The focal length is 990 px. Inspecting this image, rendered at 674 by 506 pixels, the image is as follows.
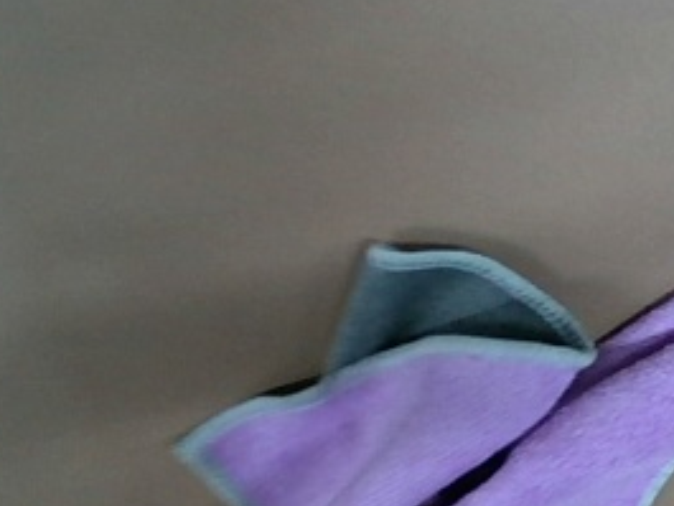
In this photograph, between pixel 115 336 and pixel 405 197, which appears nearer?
pixel 405 197

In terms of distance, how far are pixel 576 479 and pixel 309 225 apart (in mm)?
108

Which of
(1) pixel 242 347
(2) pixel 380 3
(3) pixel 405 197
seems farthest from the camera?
(1) pixel 242 347

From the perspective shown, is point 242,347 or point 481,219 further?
point 242,347

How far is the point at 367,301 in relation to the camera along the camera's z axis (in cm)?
29.7

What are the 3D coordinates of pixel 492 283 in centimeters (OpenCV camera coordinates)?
(4.7, 0.9, 29.3)

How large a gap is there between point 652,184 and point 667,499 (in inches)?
4.55

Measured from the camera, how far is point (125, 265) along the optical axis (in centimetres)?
30.1

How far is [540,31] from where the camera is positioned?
0.264m

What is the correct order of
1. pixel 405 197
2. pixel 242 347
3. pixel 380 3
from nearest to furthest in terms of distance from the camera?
pixel 380 3 → pixel 405 197 → pixel 242 347

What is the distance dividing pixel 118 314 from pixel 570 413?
0.140 metres

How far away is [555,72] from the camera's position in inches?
10.57

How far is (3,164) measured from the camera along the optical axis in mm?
291

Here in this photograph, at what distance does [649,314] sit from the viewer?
11.51 inches

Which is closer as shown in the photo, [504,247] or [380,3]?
[380,3]

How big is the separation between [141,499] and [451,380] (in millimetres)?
123

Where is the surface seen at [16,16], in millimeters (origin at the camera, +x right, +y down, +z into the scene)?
(-83, -62, 274)

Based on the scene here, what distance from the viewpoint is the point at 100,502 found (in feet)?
1.109

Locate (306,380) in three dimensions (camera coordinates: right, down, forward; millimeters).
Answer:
(-9, 41, 315)

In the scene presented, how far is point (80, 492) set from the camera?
336 millimetres

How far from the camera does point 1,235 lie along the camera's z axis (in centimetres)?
30.0

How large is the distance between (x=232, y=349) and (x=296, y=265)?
36 mm

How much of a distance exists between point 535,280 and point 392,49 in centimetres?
8.2
